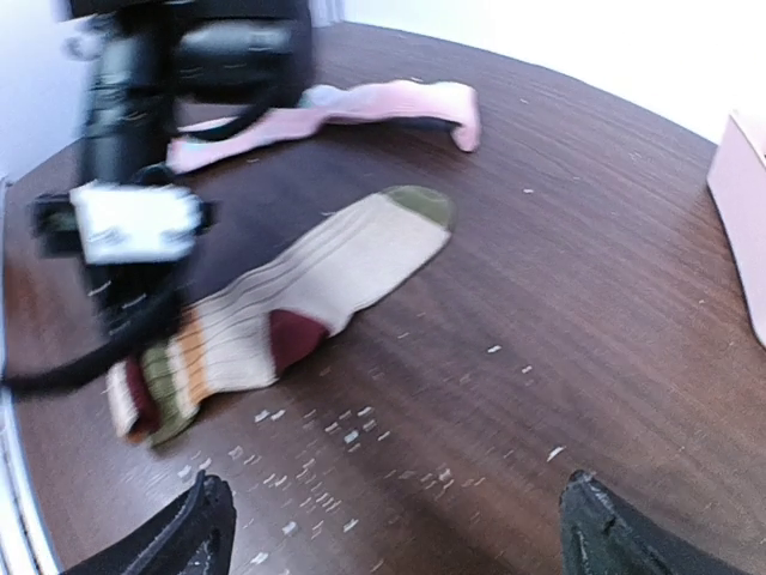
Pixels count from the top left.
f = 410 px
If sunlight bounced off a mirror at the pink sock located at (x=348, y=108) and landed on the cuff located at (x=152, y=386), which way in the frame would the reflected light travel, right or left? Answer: left
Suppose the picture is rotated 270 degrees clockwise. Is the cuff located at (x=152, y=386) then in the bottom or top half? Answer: bottom
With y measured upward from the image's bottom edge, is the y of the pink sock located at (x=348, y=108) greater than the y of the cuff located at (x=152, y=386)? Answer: yes
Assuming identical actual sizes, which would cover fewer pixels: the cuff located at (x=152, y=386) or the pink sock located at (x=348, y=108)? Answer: the pink sock
